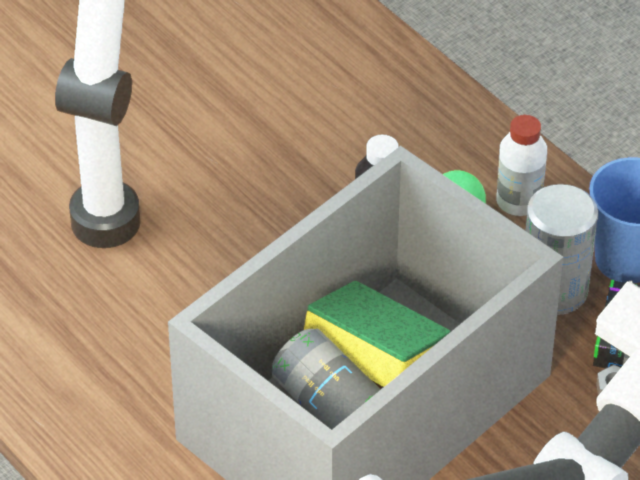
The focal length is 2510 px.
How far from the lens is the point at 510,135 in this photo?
246.4 cm

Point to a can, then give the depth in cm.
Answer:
[567,236], 234.5 cm

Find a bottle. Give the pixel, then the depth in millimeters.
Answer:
(521,165), 2468 millimeters

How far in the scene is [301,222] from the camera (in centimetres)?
228.6

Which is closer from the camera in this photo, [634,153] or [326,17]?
[326,17]

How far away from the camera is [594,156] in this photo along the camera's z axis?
12.208ft

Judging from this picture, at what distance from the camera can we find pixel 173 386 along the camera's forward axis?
2.27 m

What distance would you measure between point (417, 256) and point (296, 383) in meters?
0.23

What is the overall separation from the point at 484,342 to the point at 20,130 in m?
0.62

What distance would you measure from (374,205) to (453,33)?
1585 mm

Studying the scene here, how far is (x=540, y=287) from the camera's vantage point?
2257 mm

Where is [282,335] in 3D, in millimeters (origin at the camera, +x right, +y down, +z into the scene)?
(-35, 89, 2349)

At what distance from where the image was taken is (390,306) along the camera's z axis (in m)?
2.32

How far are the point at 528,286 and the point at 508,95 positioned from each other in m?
1.59

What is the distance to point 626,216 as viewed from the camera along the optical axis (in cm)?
248.4

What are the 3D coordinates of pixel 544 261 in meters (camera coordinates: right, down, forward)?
(0.202, 0.019, 2.254)

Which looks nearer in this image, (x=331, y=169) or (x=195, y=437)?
(x=195, y=437)

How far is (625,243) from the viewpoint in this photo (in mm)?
2407

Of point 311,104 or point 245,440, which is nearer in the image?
point 245,440
